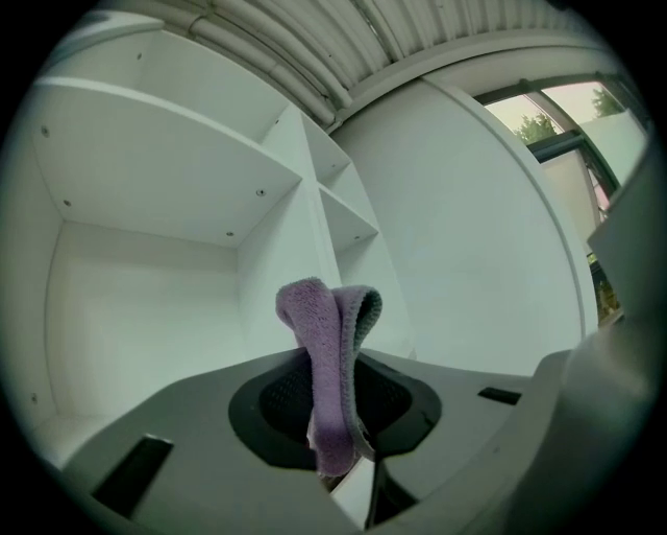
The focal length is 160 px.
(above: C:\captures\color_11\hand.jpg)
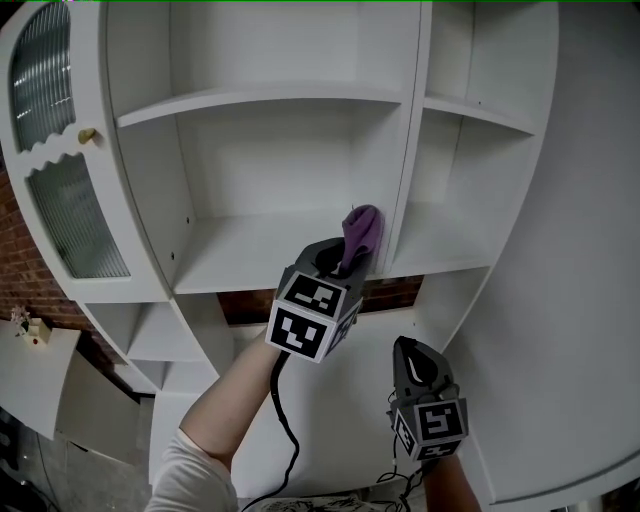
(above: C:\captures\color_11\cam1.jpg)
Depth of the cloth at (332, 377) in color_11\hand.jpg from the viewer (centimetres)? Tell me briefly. That's 5.9 centimeters.
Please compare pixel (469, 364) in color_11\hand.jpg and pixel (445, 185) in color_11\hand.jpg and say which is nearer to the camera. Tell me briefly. Pretty sure it's pixel (469, 364) in color_11\hand.jpg.
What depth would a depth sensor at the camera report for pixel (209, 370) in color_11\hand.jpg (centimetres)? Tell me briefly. Pixel (209, 370) in color_11\hand.jpg sits about 21.2 centimeters away.
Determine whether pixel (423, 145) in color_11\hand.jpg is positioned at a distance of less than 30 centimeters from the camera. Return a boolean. False
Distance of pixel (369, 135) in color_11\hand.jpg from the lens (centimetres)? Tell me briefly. Approximately 87.1 centimeters.
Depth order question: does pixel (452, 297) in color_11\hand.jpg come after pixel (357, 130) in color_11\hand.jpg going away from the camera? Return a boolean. False
